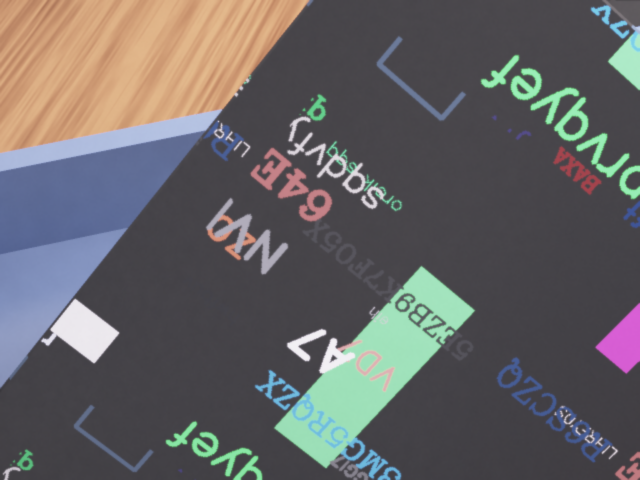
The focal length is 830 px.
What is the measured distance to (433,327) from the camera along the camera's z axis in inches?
8.76

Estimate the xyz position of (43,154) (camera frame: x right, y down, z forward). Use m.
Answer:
(-0.139, -0.043, 0.415)

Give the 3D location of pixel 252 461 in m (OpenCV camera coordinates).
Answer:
(-0.019, 0.063, 0.234)

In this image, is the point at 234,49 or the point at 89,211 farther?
the point at 234,49

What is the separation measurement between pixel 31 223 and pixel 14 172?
4.6 cm

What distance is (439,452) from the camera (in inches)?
9.11

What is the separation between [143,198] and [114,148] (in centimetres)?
4.7

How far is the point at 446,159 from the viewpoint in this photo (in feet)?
0.693

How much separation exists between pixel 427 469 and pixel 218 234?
3.49 inches

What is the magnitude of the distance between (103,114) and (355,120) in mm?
351

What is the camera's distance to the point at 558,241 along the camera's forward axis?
8.48 inches

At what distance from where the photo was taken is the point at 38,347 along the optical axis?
0.229 m

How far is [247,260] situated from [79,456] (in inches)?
3.03

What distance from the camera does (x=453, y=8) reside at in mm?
202

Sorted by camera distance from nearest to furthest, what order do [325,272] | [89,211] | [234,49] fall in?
[325,272] < [89,211] < [234,49]

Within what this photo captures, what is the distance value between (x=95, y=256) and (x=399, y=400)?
28.4 centimetres

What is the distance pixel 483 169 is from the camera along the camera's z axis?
21.2cm

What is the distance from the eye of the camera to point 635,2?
1.781ft

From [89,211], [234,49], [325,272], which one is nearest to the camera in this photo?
[325,272]

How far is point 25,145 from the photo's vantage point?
51.4 cm

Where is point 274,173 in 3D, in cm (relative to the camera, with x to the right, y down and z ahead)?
(-1.2, -1.7, 21.4)

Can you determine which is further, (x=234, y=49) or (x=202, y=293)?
(x=234, y=49)

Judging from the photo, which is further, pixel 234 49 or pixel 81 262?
pixel 234 49
